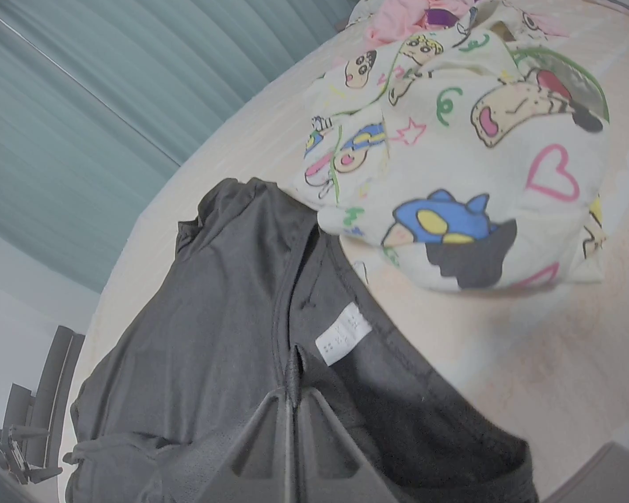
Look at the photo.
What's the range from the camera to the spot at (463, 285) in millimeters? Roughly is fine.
81 mm
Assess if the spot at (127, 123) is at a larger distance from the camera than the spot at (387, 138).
yes
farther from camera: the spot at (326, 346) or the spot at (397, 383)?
the spot at (326, 346)
